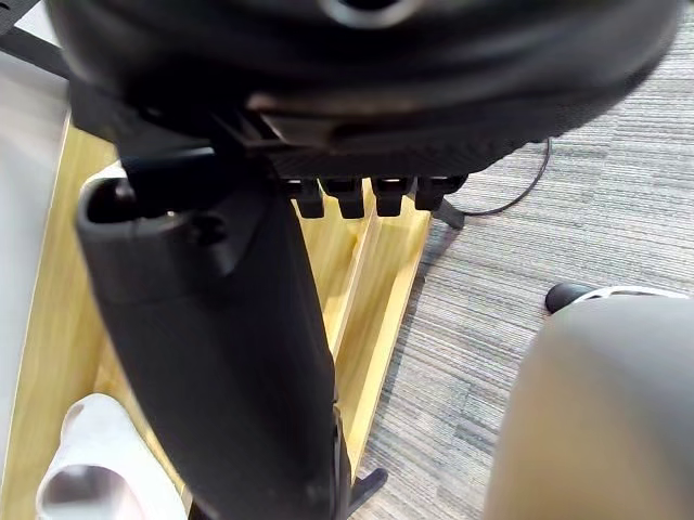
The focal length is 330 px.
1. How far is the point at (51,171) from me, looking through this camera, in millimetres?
326 mm
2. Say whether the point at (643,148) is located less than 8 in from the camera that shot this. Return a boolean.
False
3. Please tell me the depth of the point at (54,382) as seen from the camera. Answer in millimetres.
351 mm
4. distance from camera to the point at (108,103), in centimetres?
4.7 cm
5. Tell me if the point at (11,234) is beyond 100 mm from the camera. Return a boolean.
True
